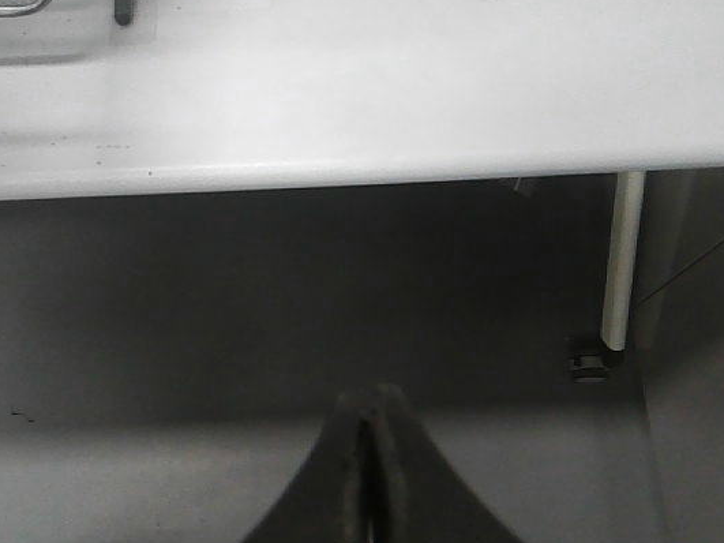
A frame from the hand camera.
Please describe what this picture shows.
The picture shows the edge of a white table above a grey floor, with a pale table leg at the right and a dark, blurred gripper at the bottom.
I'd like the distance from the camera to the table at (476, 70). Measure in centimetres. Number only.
43.1
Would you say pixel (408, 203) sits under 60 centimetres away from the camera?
nope
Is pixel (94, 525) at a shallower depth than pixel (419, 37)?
nope
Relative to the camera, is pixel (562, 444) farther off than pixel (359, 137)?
yep
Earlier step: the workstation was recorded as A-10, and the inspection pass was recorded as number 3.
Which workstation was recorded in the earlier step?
The workstation recorded was A-10.
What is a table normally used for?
Supporting objects for work or dining
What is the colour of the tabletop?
White
